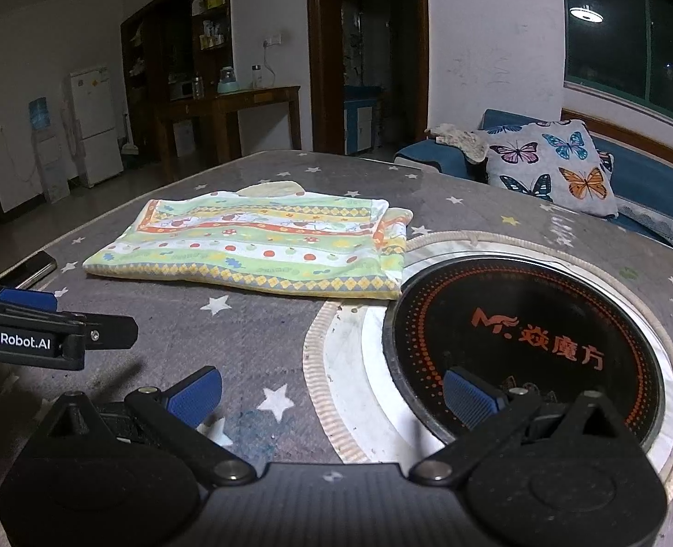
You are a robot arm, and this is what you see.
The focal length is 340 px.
> How far from the round black cooktop at x=522, y=341 is the spot at x=76, y=408?
1) 511 millimeters
2) 228 millimeters
3) 342 millimeters
2
> How far from the spot at x=125, y=216 is the spot at x=190, y=277?
1) 134 millimeters
2) 808 millimeters
3) 444 millimeters
4) 243 millimeters
4
> How far from the spot at x=311, y=54 is the spot at x=520, y=539?
1) 3619 millimeters
2) 2568 millimeters
2
> How far from the spot at x=220, y=186 is the spot at x=447, y=428?
1) 941 millimeters
2) 457 millimeters
2
> Depth of the round black cooktop at x=522, y=341 from the viewer?
1) 132 millimeters
2) 289 millimeters
3) 195 millimeters
3
